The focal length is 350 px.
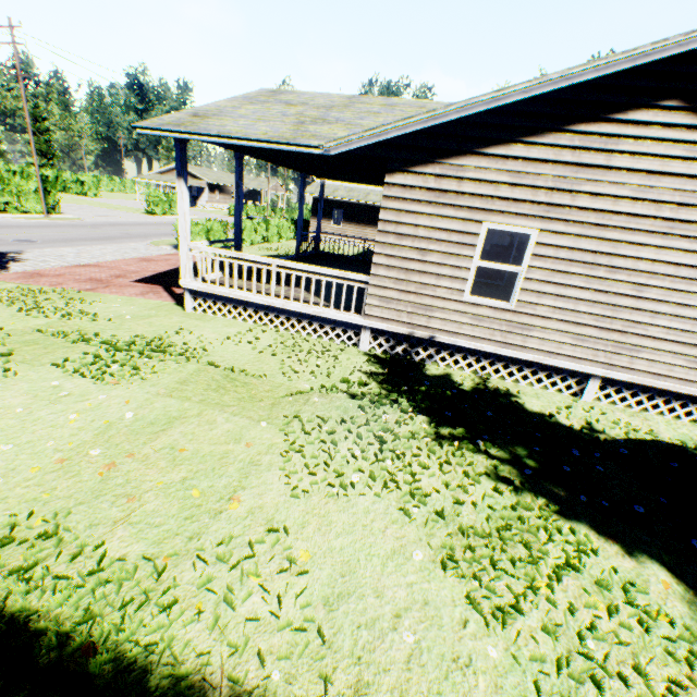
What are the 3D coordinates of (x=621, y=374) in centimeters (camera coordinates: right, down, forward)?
(557, 52, 712)

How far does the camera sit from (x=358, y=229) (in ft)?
105

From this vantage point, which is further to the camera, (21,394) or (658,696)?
(21,394)

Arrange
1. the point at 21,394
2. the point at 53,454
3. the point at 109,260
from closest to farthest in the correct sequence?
the point at 53,454, the point at 21,394, the point at 109,260

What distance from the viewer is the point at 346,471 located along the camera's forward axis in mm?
3723

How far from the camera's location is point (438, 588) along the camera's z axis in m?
2.67

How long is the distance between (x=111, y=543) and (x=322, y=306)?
23.0 ft

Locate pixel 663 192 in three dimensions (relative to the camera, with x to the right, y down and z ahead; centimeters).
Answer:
(546, -270, 603)

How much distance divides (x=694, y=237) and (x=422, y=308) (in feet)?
15.9

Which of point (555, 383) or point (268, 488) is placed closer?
point (268, 488)

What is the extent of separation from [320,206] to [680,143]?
14.0 m

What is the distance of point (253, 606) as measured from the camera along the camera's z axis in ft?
7.91

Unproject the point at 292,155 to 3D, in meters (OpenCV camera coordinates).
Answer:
(-1.42, -4.91, 8.85)

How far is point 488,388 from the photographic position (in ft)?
24.7

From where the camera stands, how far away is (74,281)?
12.3m

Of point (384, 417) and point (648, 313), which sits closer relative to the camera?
point (384, 417)

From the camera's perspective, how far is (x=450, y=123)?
21.4 feet

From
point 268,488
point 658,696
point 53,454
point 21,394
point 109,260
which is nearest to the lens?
point 658,696

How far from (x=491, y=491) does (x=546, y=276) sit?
5010 millimetres

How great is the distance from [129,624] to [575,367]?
806 cm

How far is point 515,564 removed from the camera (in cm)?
294

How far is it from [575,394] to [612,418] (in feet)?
3.04

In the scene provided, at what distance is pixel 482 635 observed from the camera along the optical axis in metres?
2.40
